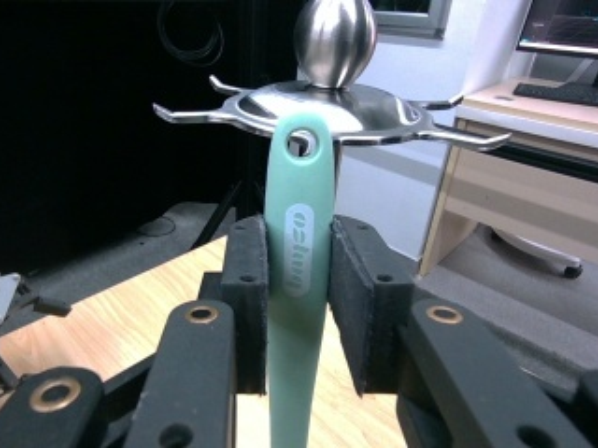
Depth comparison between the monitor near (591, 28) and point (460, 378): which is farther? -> the monitor near (591, 28)
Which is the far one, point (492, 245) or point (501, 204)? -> point (492, 245)
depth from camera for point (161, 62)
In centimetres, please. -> approximately 160 centimeters
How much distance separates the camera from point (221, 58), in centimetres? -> approximately 172 centimeters
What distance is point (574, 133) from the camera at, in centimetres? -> approximately 121 centimeters
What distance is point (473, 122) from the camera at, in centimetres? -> approximately 140 centimeters
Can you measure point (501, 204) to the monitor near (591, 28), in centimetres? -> approximately 65 centimeters
